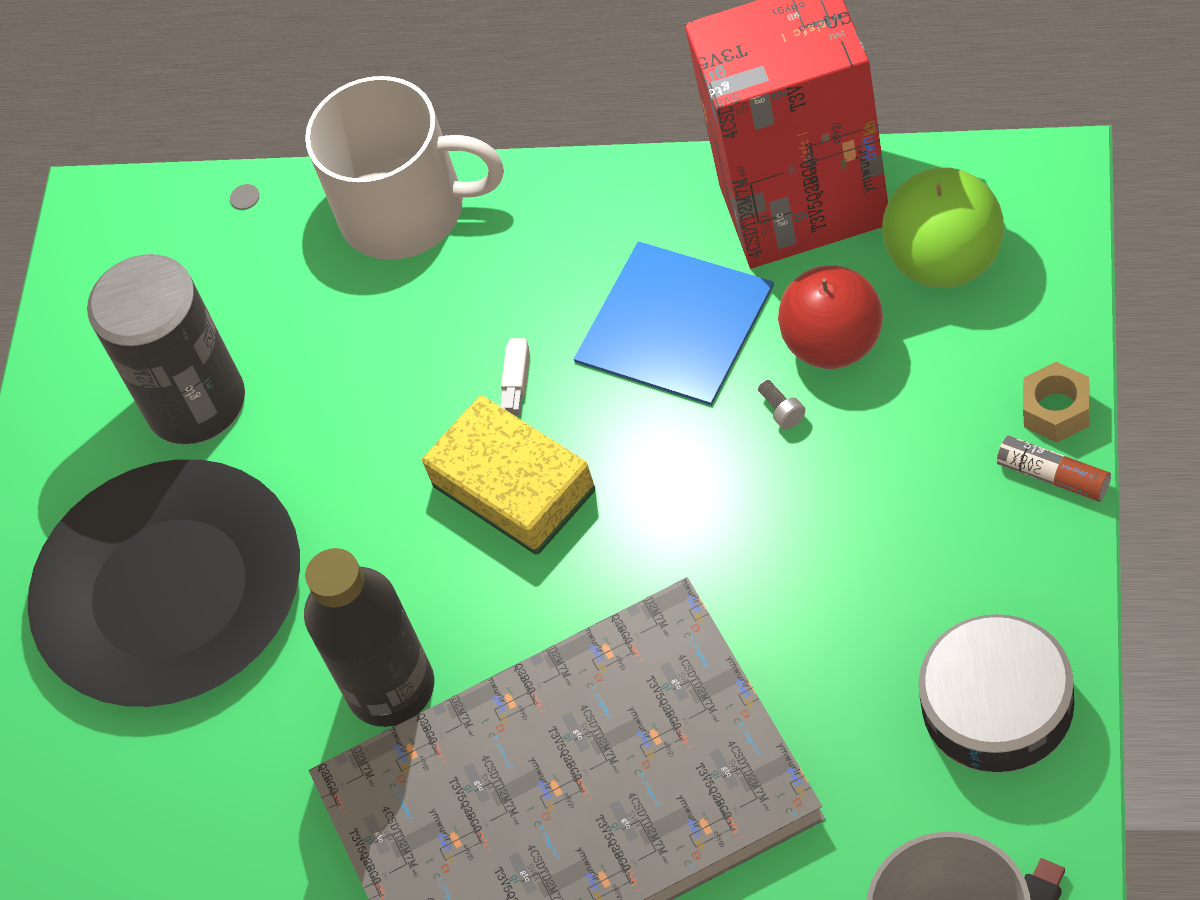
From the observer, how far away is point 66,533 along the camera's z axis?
172.3 cm

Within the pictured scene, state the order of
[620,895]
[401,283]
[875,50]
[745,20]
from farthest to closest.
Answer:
[875,50] → [401,283] → [745,20] → [620,895]

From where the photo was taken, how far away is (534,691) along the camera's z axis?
1.605 metres

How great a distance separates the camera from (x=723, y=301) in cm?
174.2

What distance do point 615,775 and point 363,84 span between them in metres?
0.494

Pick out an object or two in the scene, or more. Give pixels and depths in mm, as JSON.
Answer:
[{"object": "mug", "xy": [380, 144], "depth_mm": 1834}, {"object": "plug", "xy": [515, 375], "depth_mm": 1729}]

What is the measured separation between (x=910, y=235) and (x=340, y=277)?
0.378 meters

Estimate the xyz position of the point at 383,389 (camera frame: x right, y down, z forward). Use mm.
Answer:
(-136, -38, 1756)

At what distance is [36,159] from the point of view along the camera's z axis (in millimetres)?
3058

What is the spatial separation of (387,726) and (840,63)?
18.42 inches

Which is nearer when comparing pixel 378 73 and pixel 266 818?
pixel 266 818

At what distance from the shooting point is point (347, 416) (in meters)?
1.750

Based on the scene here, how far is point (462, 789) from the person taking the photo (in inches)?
62.21

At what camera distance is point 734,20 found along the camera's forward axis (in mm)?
1652

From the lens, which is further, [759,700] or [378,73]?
[378,73]

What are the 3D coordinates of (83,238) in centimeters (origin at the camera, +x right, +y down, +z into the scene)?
(-34.4, -14.1, 186.0)

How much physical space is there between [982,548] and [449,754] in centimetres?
33.2

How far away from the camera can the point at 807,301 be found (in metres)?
1.668
